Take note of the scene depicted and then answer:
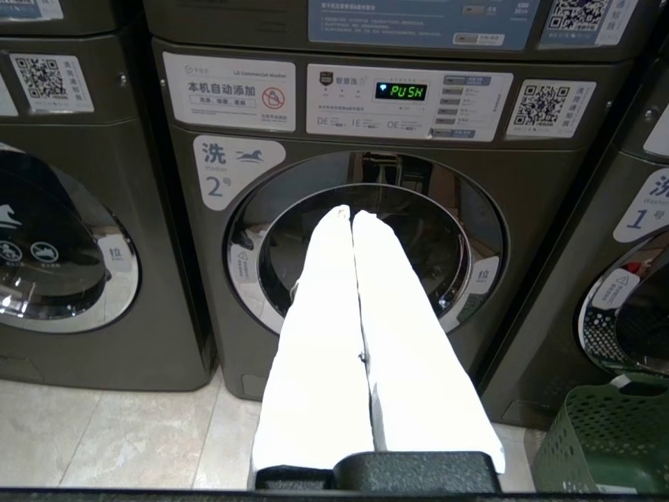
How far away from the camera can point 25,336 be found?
111.0 centimetres

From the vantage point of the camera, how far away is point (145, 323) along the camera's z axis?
42.20 inches

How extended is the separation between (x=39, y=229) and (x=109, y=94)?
14.35 inches

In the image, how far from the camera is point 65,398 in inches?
50.12

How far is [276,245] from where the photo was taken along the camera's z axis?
2.899ft

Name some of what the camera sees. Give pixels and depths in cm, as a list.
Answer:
- basket [637,438]: 119.1 cm

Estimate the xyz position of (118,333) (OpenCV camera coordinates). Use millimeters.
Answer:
(-533, 202, 1093)

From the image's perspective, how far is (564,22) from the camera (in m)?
0.590

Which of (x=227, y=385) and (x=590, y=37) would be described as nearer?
(x=590, y=37)

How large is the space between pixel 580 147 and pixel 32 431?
1450mm

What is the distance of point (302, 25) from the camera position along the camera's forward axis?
58.5 centimetres

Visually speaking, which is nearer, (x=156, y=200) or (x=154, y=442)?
(x=156, y=200)

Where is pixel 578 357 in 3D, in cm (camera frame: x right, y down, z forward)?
(53.7, 23.5, 103.7)

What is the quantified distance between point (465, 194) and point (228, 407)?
0.905 meters

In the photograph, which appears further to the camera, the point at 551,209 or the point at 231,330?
the point at 231,330

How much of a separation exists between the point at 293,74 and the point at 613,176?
53.1cm

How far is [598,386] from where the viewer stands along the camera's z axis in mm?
1053

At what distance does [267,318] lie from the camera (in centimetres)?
100.5
